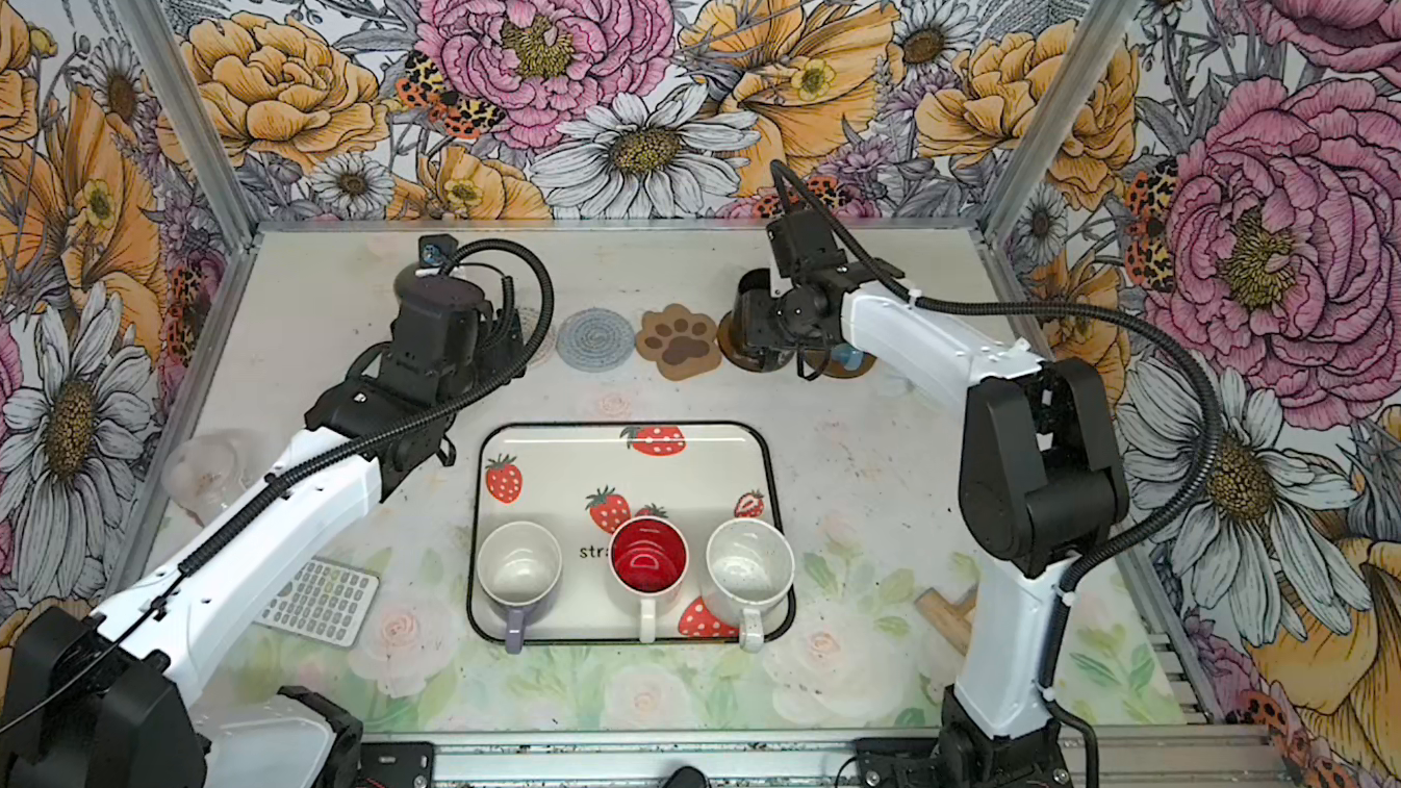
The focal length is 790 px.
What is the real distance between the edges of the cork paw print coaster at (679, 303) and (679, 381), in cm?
12.0
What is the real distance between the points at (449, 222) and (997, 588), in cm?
94.3
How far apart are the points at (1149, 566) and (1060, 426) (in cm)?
53.4
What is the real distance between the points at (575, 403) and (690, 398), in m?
0.15
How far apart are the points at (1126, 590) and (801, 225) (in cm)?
56.7
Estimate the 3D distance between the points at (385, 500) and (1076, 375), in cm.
49.6
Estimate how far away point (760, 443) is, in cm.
98.0
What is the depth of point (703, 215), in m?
1.29
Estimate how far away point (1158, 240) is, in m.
0.94
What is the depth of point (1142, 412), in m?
0.96
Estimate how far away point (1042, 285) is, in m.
1.18
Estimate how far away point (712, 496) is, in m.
0.95
